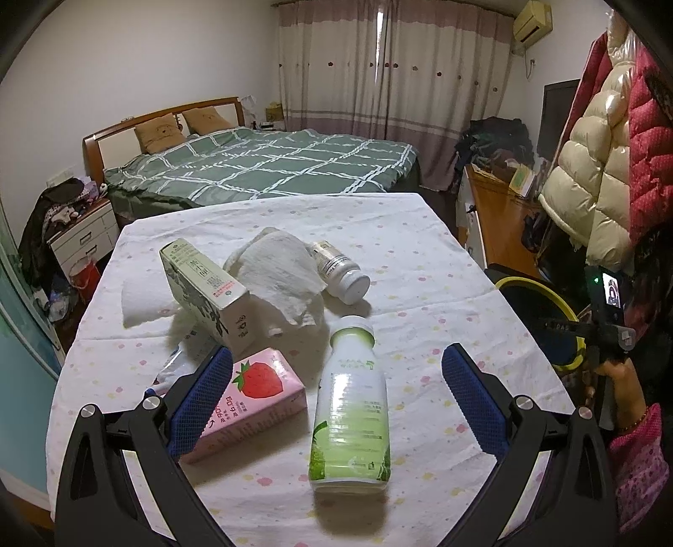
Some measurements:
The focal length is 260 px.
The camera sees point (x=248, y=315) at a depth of 214 millimeters.
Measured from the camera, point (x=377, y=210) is 467 millimeters away.
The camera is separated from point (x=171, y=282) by 238 millimeters.
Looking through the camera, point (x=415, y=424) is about 186 millimeters away.
